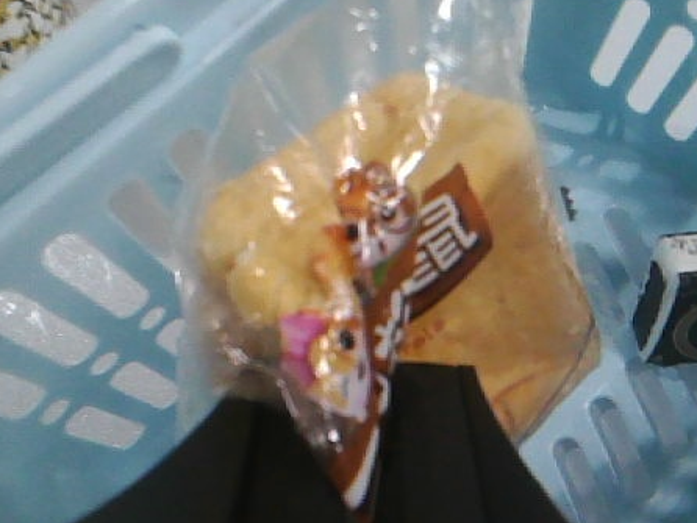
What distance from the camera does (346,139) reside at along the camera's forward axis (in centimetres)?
12.0

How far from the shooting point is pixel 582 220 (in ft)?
1.065

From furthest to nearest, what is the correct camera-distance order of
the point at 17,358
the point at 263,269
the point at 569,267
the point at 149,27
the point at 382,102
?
the point at 17,358 → the point at 149,27 → the point at 569,267 → the point at 382,102 → the point at 263,269

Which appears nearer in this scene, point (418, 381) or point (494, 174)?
point (418, 381)

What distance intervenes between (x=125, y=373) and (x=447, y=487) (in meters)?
0.197

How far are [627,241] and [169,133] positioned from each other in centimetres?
20.7

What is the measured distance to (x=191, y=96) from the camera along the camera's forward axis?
7.45 inches

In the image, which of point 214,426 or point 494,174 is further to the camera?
point 494,174

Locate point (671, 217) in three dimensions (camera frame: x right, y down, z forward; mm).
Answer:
(135, -18, 320)

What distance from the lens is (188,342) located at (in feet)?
0.383

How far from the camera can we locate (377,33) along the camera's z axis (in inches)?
5.37

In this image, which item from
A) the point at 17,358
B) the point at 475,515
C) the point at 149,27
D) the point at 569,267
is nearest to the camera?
the point at 475,515

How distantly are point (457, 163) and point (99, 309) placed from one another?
0.448ft

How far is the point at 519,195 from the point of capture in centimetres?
13.5

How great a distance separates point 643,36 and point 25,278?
230mm

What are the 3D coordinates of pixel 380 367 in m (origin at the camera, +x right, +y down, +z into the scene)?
(0.004, 0.014, 0.101)

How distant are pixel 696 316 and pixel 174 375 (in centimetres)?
19.1

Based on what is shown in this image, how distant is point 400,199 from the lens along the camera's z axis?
11.6 cm

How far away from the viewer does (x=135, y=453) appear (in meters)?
0.289

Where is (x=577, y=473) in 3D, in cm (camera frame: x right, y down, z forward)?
(8.7, 8.0, 29.1)

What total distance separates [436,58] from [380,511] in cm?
8.2

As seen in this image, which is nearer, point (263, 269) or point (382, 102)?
point (263, 269)

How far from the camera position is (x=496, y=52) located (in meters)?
0.145
